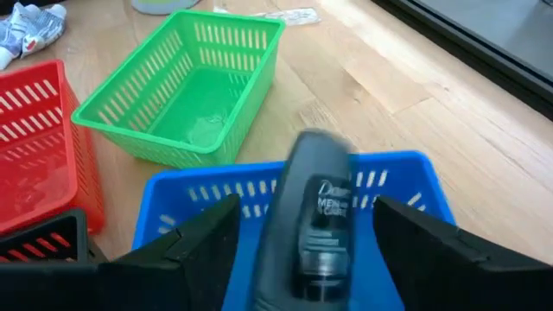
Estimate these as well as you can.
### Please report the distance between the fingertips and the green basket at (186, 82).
9.3 inches

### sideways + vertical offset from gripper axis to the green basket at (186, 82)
left: 4.2 inches; up: 1.1 inches

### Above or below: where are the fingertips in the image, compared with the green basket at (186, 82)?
below

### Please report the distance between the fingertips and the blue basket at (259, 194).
2.6 inches

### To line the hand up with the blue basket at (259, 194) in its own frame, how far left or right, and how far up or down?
left: 0.8 inches; down: 1.0 inches

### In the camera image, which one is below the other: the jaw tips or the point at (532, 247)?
the point at (532, 247)

